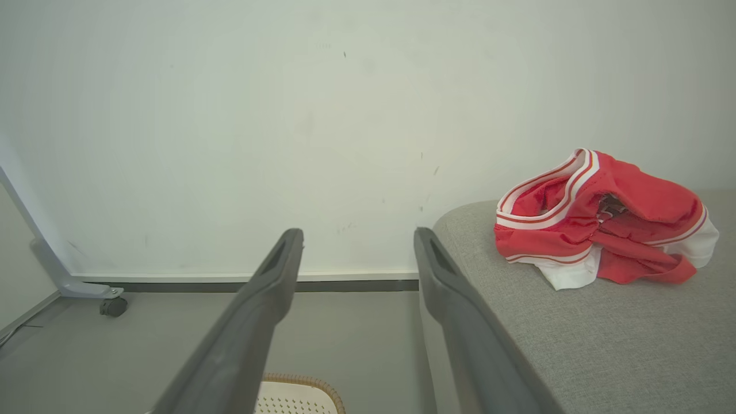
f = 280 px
Input: Measure how far the point at 172,352 and the point at 522,321 are from each other. I need it in cm. Roughly is fine. Just the number.
Output: 78
Input: does the point at 618,339 sit further than 60 centimeters away from the lens
Output: Nope.
Input: What is the direct line distance between the point at 618,339 and the point at 202,131, in cm? Roughly is fine. Just the number.
Output: 77
Input: quick q: the point at 202,131 under 100 centimeters from the cam?
Output: Yep.
Input: Can you tell me which is farther away, the point at 172,352 or the point at 467,267?
Output: point at 172,352
